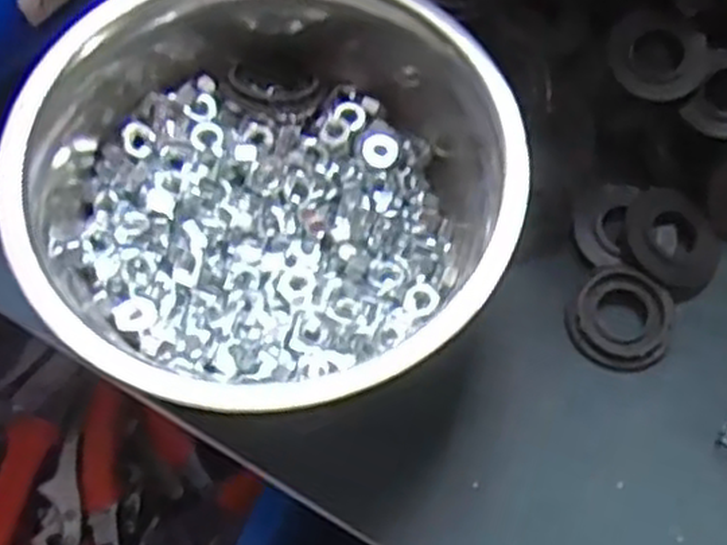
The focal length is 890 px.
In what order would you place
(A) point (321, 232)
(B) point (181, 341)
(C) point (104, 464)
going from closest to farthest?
(B) point (181, 341)
(A) point (321, 232)
(C) point (104, 464)

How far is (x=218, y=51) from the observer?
0.38m

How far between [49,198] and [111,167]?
2.6 centimetres

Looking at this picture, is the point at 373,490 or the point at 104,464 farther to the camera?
the point at 104,464

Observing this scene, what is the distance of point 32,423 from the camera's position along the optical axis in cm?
71.3

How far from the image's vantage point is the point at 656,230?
37.8 centimetres

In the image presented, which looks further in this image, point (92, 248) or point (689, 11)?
point (689, 11)

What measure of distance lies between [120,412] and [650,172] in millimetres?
506

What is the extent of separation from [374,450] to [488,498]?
4.7cm

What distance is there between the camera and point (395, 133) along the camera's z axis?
373 mm

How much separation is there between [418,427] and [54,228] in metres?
0.16

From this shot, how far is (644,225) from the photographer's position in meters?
0.37

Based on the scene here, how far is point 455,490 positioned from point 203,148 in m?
0.17

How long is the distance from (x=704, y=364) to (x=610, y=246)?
0.204 ft

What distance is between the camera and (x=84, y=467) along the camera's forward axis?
2.362 feet

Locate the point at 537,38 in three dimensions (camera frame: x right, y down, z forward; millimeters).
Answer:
(69, -92, 344)

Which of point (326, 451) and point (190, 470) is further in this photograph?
point (190, 470)

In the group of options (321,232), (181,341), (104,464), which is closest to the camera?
(181,341)

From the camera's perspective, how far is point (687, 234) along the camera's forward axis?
1.235 ft

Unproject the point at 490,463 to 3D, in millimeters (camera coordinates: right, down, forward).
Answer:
(49, 74, 343)

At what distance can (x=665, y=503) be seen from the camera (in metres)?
0.34

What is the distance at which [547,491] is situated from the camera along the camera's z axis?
33.9 centimetres

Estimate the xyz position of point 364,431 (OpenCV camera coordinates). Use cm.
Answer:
(0.0, 6.1, 34.5)
